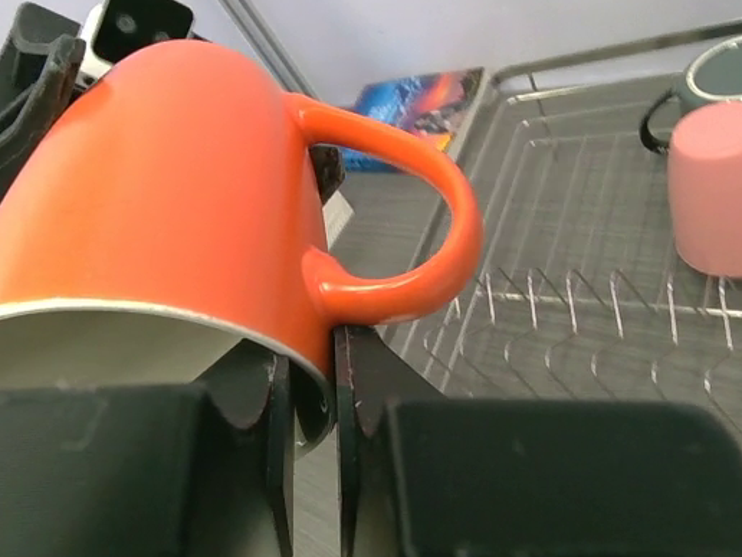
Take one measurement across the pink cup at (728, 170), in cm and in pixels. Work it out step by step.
Actual span ~ 12.1 cm
Opposite edges: (728, 102), (728, 277)
Apparent span = 277 - 102 = 175 px
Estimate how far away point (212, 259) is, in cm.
10.1
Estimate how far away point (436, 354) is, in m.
0.521
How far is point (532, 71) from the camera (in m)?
0.541
